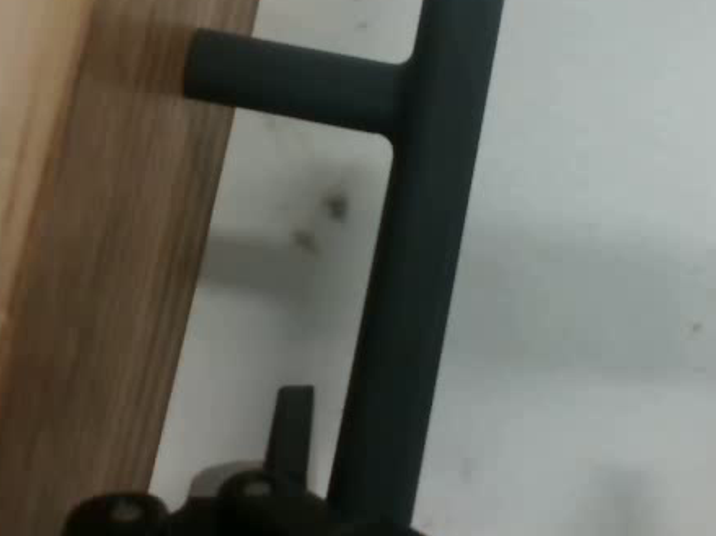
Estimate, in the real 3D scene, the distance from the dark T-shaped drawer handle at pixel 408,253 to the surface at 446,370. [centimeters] around 8.7 centimetres
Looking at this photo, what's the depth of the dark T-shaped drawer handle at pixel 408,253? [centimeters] around 16.1 centimetres
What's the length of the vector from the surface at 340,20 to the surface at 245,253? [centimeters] around 6.6 centimetres
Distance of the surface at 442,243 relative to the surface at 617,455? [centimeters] around 10.3 centimetres
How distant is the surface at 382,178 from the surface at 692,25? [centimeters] around 9.0 centimetres
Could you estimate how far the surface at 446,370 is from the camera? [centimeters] around 24.2 centimetres
